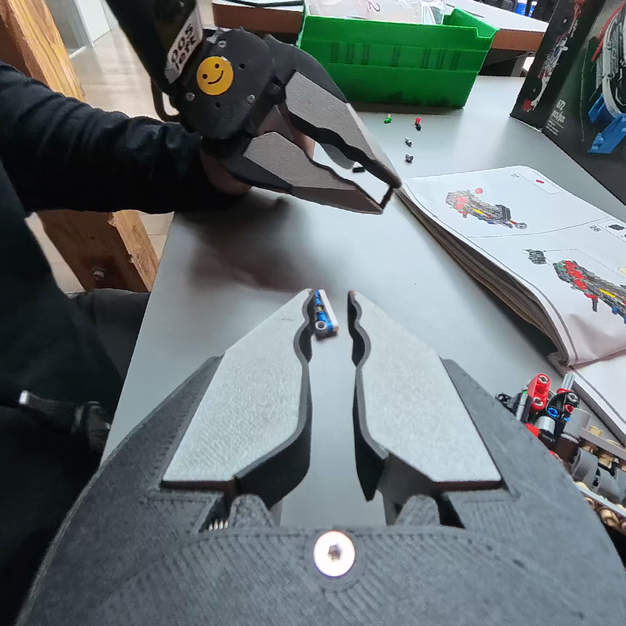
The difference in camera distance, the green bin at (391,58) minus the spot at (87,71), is -2.656 metres.
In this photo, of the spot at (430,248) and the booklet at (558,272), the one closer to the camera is the booklet at (558,272).
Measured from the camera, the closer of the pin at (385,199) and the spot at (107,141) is the pin at (385,199).
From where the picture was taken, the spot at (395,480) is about 0.066 metres away.
